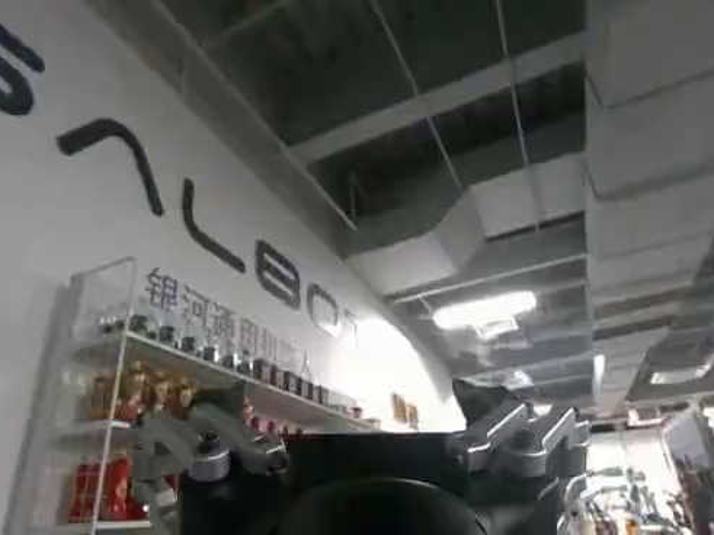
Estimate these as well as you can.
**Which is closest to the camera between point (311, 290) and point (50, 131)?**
point (50, 131)

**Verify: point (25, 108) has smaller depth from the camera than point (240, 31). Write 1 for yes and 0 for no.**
1

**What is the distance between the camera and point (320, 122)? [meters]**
1.59 m

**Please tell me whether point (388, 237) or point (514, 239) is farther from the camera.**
point (514, 239)

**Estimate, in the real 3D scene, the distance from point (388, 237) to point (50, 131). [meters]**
1.27 m

